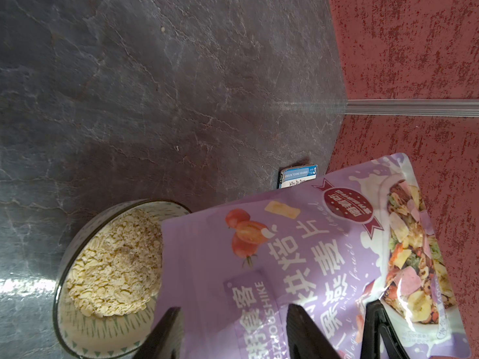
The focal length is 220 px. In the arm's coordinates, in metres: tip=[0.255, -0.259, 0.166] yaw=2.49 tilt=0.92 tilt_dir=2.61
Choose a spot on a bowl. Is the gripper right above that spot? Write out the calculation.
Bowl: pixel (95, 338)
Going straight down, the gripper lands at: (111, 231)
Gap right in the image: about -0.028 m
Gap up in the image: about -0.068 m
Image right, in the arm's axes = (cos(yaw), sin(yaw)) = (cos(2.49), sin(2.49)) = (-0.795, 0.606)
Image up, in the arm's axes = (-sin(yaw), cos(yaw)) = (-0.606, -0.795)
Move = gap right * image right + gap up * image up = -0.028 * (-0.795, 0.606) + (-0.068) * (-0.606, -0.795) = (0.063, 0.037) m
New position = tip + move = (0.255, -0.259) + (0.063, 0.037) = (0.318, -0.222) m
Length of the move = sqrt(0.063^2 + 0.037^2) = 0.073 m
Lined up (within 0.02 m)? 0.073 >= 0.02, so no
